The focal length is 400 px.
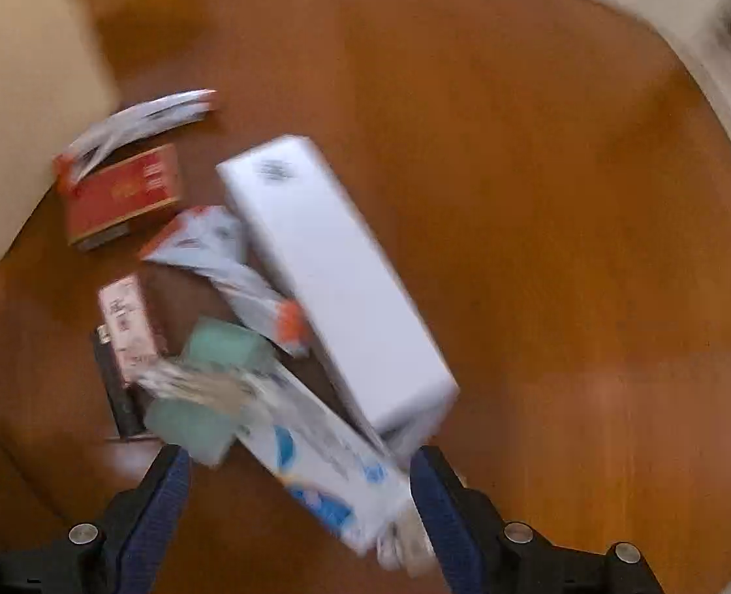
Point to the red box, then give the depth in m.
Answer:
[124,197], 0.248 m

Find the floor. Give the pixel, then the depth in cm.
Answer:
[532, 177], 33.5 cm

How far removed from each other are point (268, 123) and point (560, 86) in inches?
13.68

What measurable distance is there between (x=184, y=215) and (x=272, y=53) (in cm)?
18.6

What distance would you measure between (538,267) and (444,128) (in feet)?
0.46

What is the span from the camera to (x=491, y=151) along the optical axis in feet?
1.09

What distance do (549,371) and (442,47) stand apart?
335 millimetres

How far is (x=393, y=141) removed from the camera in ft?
1.03

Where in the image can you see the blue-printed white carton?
[323, 458]

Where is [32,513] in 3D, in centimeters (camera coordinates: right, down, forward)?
(-24.0, 15.4, 18.7)

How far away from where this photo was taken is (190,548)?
209 millimetres

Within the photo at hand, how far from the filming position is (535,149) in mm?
348

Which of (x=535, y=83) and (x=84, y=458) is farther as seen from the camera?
(x=535, y=83)

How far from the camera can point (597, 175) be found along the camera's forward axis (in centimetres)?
36.0

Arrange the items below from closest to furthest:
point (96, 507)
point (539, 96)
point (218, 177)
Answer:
1. point (96, 507)
2. point (218, 177)
3. point (539, 96)

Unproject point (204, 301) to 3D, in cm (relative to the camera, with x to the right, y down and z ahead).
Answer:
(-10.7, 0.2, 25.6)

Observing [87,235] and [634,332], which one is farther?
[634,332]

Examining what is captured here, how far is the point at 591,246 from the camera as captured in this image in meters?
0.33

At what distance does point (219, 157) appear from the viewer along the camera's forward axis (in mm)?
285

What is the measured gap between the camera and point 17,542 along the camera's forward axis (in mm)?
175
